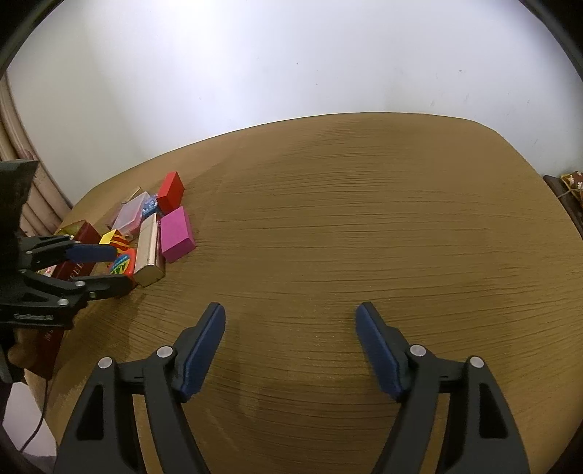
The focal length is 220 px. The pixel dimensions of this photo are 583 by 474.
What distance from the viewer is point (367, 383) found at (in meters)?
0.091

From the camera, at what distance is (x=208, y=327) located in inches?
3.47

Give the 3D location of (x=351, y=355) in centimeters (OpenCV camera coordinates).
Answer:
(3.1, 5.6, 10.3)

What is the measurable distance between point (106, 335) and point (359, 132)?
36.4cm

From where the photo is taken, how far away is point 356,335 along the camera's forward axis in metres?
0.109

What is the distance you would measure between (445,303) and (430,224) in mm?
63

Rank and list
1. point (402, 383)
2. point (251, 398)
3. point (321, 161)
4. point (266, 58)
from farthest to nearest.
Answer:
point (266, 58) > point (321, 161) > point (251, 398) > point (402, 383)

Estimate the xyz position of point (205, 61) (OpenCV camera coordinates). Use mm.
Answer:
(-156, -340, 289)

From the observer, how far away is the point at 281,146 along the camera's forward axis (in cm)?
27.4

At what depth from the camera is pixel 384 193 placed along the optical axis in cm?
17.2

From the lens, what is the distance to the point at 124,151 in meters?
0.457

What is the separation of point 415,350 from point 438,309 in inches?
2.05

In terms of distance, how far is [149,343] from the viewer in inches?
5.11

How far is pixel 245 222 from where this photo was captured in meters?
0.187

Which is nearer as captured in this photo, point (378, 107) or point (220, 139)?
point (378, 107)

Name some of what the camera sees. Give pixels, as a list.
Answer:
- curtain (43, 202)

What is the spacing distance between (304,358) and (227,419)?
56mm

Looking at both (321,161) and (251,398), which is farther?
(321,161)
